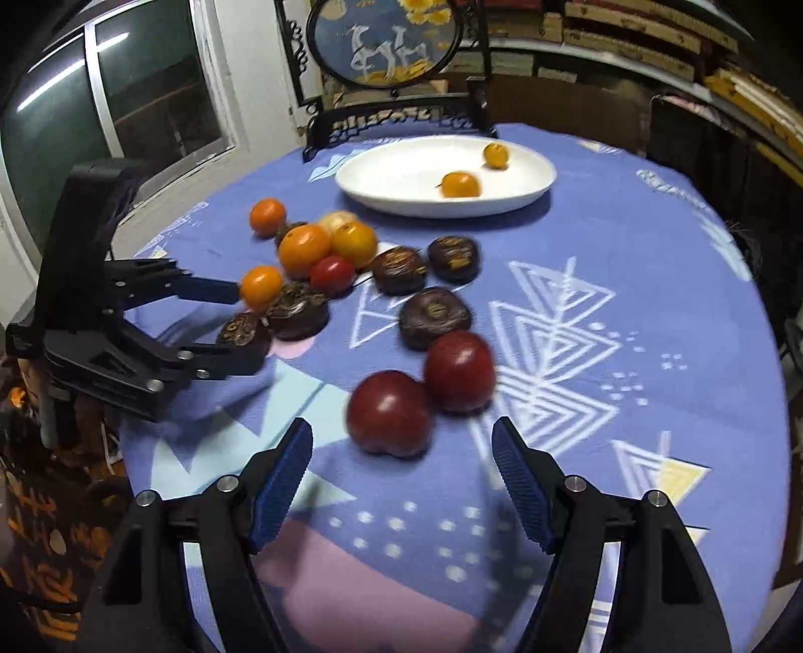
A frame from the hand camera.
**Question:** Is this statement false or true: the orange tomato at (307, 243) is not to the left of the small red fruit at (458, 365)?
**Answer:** false

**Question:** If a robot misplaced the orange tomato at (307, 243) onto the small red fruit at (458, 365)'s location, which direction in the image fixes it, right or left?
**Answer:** left

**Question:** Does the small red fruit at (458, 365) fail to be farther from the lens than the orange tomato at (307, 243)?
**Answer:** yes

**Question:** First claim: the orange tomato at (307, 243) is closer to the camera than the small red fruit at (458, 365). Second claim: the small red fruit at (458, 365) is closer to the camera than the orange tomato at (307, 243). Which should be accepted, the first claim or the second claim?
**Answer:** the second claim

